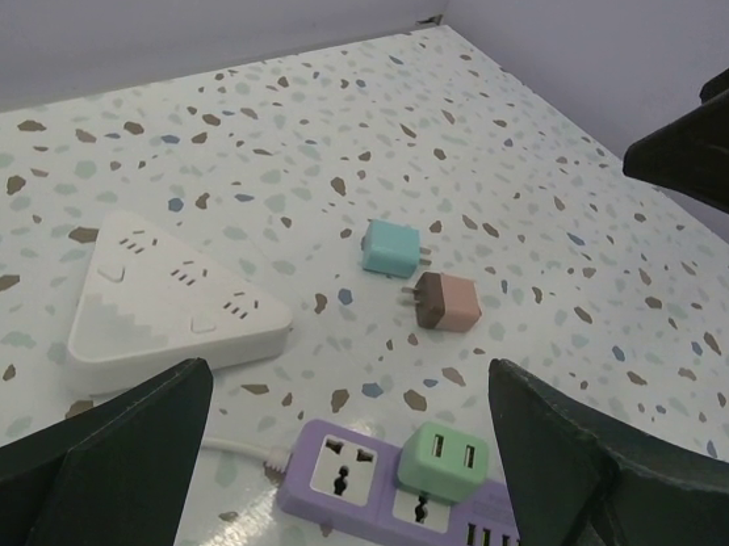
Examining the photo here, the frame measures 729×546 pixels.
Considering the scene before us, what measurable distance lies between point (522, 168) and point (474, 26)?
0.326 meters

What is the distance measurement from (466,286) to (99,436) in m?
0.352

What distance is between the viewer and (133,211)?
0.403m

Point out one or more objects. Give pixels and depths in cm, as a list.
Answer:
- green plug (443, 460): 26.4 cm
- white triangular power strip (171, 295): 32.3 cm

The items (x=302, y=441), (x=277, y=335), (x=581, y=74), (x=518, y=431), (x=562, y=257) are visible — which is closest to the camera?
(x=518, y=431)

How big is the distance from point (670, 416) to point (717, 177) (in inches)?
11.79

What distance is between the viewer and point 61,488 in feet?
0.252

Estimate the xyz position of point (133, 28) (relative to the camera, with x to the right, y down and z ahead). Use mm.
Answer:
(-221, -234, 497)

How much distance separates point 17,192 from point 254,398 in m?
0.239

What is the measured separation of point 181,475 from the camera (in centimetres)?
12.4

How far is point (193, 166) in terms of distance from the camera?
0.452 m

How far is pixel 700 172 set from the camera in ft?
0.666

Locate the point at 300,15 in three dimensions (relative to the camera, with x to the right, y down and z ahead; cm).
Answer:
(-7.8, -31.3, 62.8)

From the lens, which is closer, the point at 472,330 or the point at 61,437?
the point at 61,437

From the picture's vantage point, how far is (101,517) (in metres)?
0.088

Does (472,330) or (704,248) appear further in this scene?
(704,248)

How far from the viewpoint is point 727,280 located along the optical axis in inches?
22.43

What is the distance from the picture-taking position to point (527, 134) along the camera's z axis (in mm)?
645
